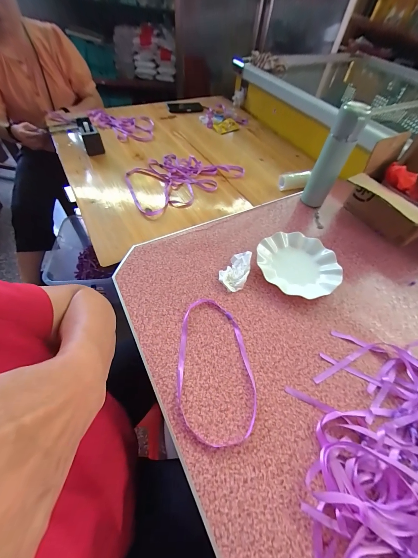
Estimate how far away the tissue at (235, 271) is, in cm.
50.7
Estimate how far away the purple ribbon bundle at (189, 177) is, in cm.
77.6
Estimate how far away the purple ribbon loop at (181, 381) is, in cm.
40.4
